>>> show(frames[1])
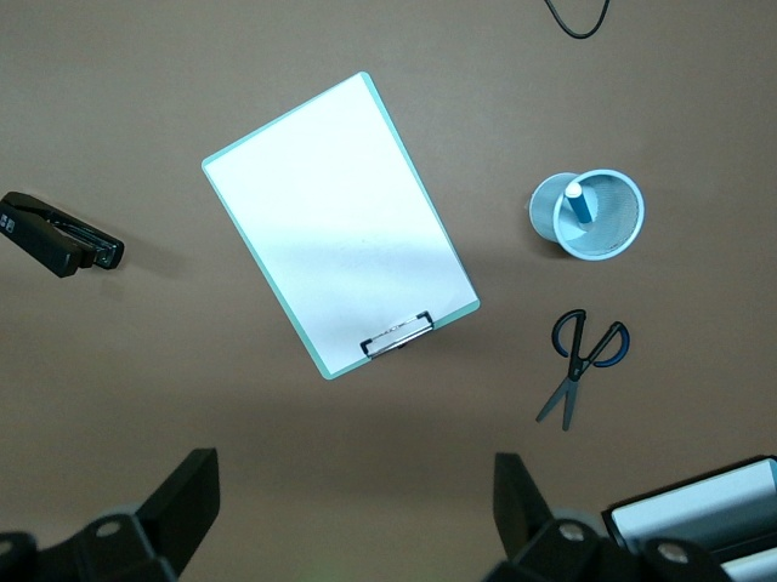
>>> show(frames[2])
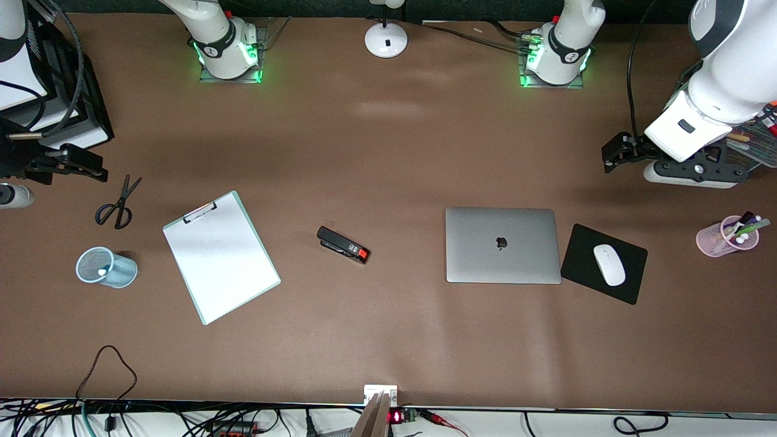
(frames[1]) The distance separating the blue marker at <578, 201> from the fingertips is 0.390 m.
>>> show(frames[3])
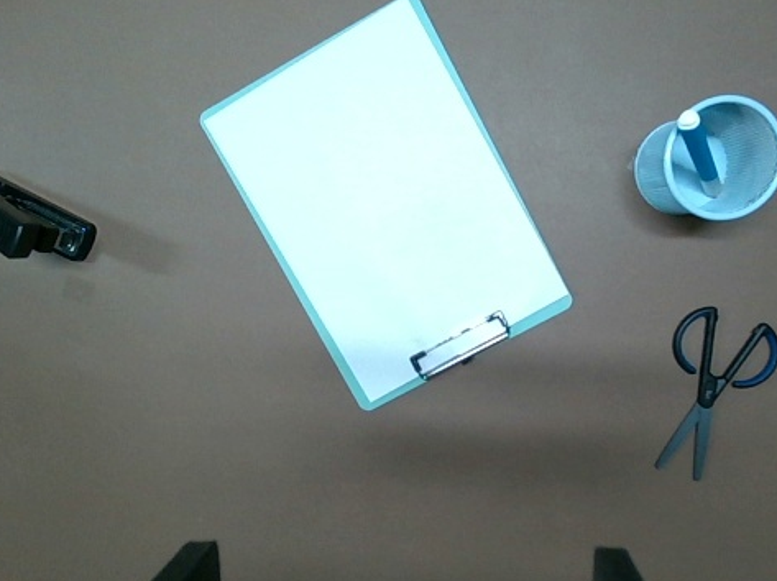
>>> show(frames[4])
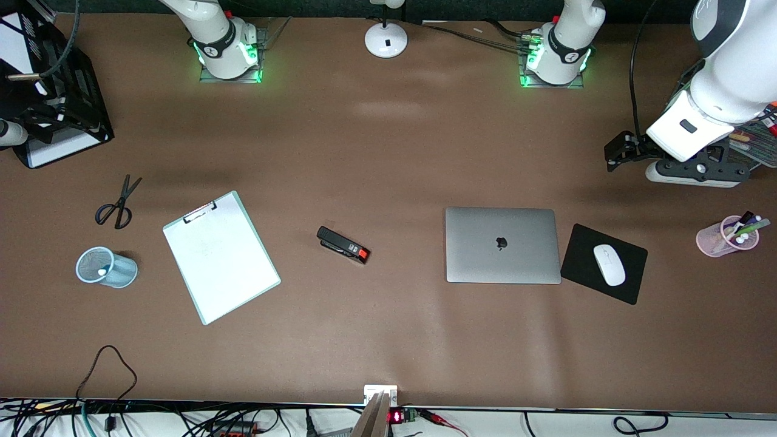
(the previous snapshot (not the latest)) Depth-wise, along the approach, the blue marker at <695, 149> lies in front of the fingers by 0.337 m.
